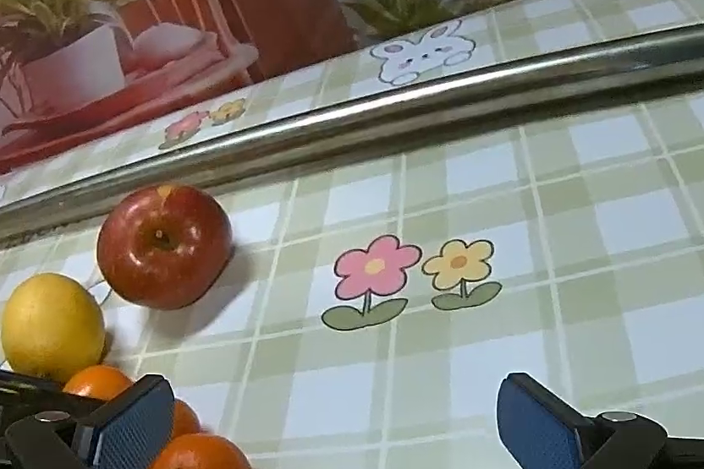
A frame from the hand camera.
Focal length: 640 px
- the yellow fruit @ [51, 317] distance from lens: 11 inches
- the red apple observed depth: 12 inches
